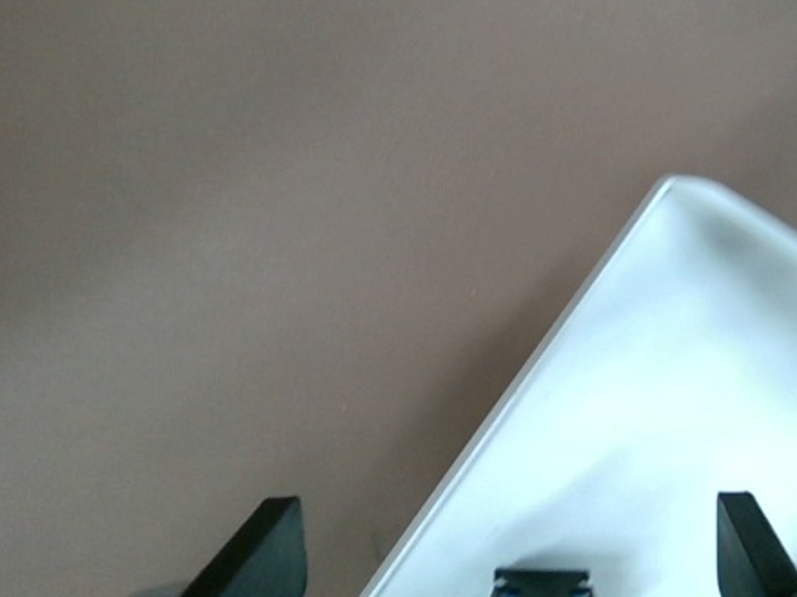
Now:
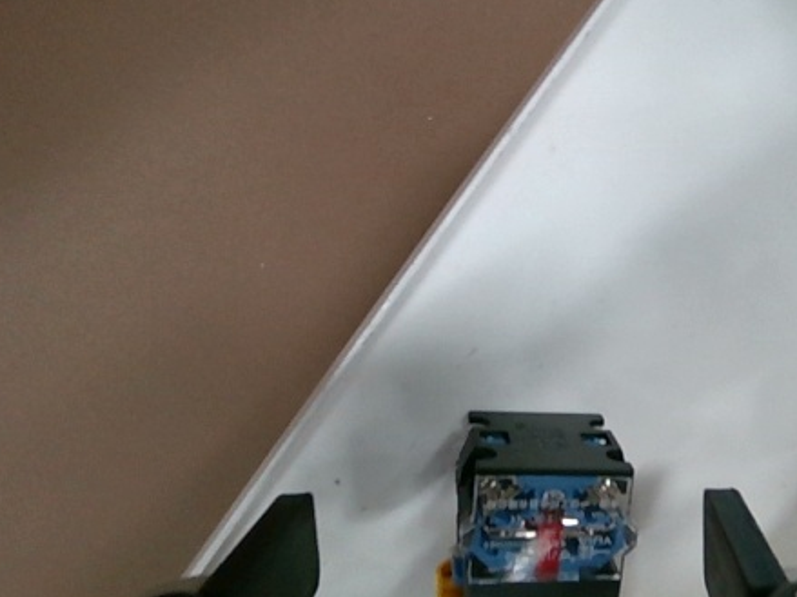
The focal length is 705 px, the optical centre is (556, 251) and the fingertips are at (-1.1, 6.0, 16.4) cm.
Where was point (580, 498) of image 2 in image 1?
out of view
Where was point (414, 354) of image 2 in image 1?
[457, 530]
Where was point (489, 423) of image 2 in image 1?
[508, 581]
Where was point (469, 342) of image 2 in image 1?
[495, 520]
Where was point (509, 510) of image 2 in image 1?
out of view
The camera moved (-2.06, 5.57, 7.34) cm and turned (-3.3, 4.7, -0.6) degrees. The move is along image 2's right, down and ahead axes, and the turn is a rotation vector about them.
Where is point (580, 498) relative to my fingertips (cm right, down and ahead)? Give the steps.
Match in image 1: out of view, so can't triangulate
Depth: about 14.7 cm
Right of the camera = (x - centre x) * depth / focal length = (580 - 556) * 14.7 / 705 = 0.5 cm
Down from the camera = (y - centre y) * depth / focal length = (498 - 251) * 14.7 / 705 = 5.2 cm
Offset = (right, down, depth) - fingertips = (0.5, 5.2, 14.7) - (-1.1, 6.0, 16.4) = (1.6, -0.8, -1.7) cm
Is that point where the fingertips would close? yes
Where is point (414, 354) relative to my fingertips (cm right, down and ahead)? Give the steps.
Match in image 1: (457, 530)
Lens distortion: small
Corrected for the turn = (457, 530) rotated by (3.3, -4.7, 0.6) degrees = (397, 486)
Parallax in y = 486 - 354 = 132 px
Pixels from centre = 486 - 251 = 235 px
Depth = (focal length * move down - pixels from centre * move ahead) / parallax = (705 * 5.57 - 235 * 7.34) / 132 = (3926.85 - 1724.9) / 132 = 2201.95 / 132 = 16.7 cm
Right of the camera = (x - centre x) * depth / focal length = (414 - 556) * 16.7 / 705 = -3.4 cm
Down from the camera = (y - centre y) * depth / focal length = (354 - 251) * 16.7 / 705 = 2.4 cm
Offset = (right, down, depth) - fingertips = (-3.4, 2.4, 16.7) - (-1.1, 6.0, 16.4) = (-2.3, -3.6, 0.3) cm
Is that point where the fingertips would close? no
